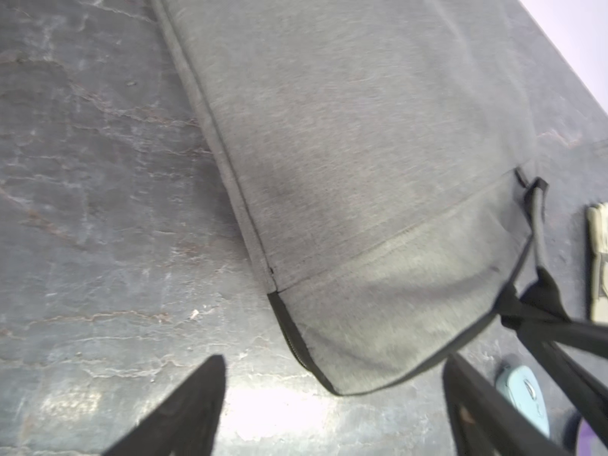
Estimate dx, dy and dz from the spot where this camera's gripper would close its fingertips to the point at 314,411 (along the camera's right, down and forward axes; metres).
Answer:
(0.001, 0.088, 0.109)

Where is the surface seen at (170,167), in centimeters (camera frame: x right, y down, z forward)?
(-8.8, -3.8, 17.8)

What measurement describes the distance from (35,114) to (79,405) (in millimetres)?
153

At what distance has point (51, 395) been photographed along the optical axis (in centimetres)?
14.9

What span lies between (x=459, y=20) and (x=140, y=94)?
0.297 meters

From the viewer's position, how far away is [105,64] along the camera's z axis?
0.168 m

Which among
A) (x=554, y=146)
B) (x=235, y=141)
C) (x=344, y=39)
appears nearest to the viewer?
(x=235, y=141)

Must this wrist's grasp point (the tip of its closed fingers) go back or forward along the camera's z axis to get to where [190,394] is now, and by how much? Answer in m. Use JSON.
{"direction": "back", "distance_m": 0.018}

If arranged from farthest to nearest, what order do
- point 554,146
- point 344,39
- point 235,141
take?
point 554,146 > point 344,39 > point 235,141

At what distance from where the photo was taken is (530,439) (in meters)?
0.056

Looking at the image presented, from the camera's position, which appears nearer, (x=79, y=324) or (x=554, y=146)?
(x=79, y=324)

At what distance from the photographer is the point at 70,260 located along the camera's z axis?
6.14 inches

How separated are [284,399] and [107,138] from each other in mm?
205

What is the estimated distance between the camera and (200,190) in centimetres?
18.3

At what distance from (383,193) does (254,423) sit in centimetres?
17.7

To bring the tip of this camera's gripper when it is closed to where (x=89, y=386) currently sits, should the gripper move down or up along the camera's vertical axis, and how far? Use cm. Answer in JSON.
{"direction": "down", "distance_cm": 3.4}

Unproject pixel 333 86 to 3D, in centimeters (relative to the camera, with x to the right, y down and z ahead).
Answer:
(1.9, -8.4, 15.9)

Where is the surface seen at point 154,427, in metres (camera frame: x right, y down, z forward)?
(-0.037, 0.046, 0.067)

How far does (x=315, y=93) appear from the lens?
155 millimetres

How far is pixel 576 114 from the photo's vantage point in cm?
44.9

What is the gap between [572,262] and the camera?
1.321ft

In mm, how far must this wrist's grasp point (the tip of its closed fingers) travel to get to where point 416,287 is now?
100

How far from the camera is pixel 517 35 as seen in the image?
0.374 m

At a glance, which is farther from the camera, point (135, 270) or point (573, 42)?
point (573, 42)

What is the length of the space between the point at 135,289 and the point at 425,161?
0.209 meters

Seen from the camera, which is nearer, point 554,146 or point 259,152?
point 259,152

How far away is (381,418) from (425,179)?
0.665 feet
